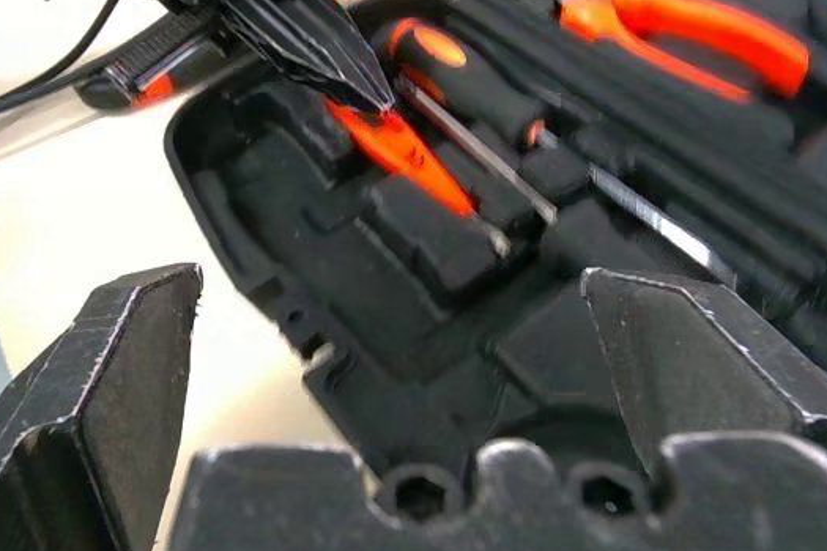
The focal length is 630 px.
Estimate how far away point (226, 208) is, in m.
0.226
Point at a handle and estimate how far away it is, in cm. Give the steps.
Location: (438, 63)
Edges: (446, 105), (479, 55)
Size in pixels = sqrt((479 - 446)^2 + (105 - 55)^2) = 60 px
Actual size: about 2.4 cm
Distance from the camera = focal length * actual size / size in pixels = 630 * 2.4 / 60 = 25.2 cm
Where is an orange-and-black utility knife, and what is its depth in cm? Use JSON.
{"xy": [619, 8], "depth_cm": 24.7}
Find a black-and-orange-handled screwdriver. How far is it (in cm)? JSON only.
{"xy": [385, 136], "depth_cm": 23.4}
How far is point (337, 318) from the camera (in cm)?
21.0
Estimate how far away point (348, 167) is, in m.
0.244
